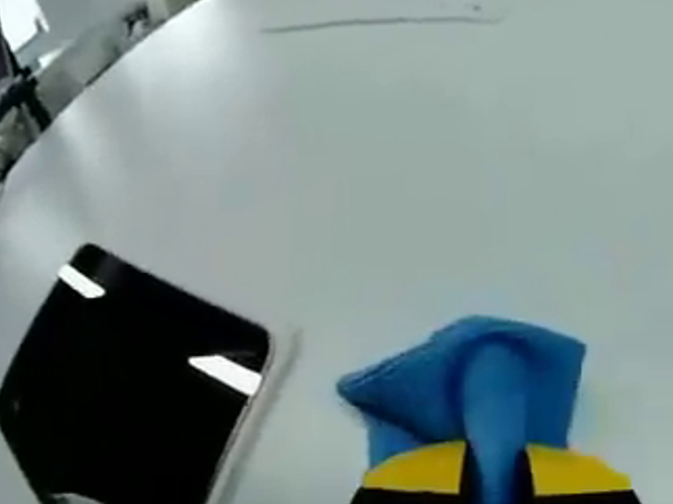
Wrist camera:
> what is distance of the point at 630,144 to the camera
About 19.6 centimetres
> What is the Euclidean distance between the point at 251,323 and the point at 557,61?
About 27.0 centimetres
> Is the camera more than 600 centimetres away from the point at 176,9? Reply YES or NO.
NO
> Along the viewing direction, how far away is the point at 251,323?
About 19.9 centimetres
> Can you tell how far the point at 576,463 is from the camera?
About 8.1 centimetres
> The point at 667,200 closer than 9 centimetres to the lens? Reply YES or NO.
NO
